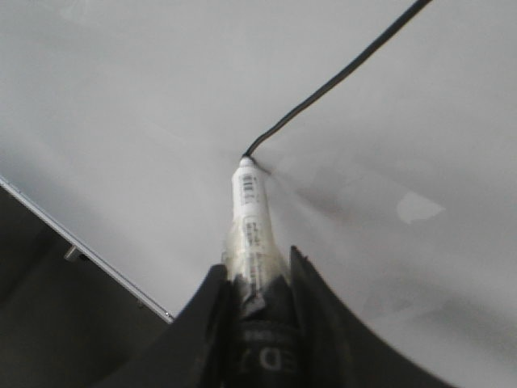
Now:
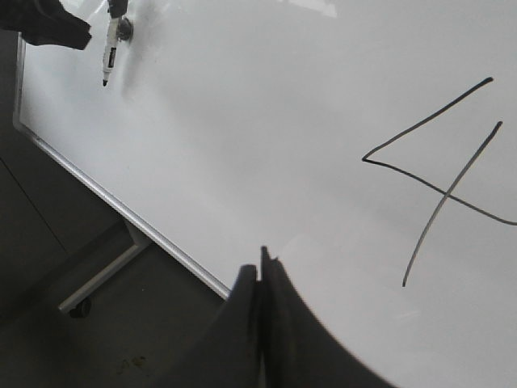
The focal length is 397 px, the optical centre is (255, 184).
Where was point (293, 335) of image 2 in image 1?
on the gripper
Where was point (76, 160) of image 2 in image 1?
out of view
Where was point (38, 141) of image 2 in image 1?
out of view
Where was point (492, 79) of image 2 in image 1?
out of view
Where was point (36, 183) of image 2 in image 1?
out of view
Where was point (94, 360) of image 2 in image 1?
[111, 297]
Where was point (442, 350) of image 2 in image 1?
out of view
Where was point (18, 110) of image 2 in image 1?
out of view
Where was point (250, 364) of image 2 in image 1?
on the gripper
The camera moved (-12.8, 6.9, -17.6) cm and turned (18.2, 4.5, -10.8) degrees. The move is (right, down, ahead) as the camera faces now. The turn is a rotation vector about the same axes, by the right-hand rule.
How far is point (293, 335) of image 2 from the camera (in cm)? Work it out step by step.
In image 1: it moves with the camera, so can't triangulate
Depth by eye ≈ 7.6 cm
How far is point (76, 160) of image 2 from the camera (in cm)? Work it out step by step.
In image 1: out of view, so can't triangulate
Depth by eye ≈ 66.7 cm
